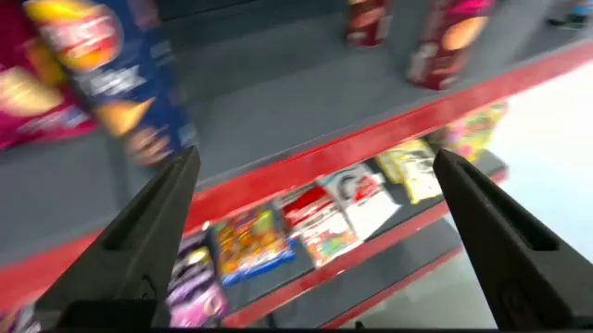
1. Distance from the surface at (286, 211) to the maroon can at (448, 42), in cm? A rough figure will do.
Approx. 49cm
2. Estimate how far from the lens the blue can at (110, 75) is. Use cm. A rough figure will do.
Approx. 22cm
3. I want to know how far the surface at (525, 272) is from the camera. Use cm. A rough figure will do.
Approx. 8cm
4. Which one is closer to the lens, the surface at (337, 74) or the surface at (334, 120), in this image?
The surface at (334, 120)
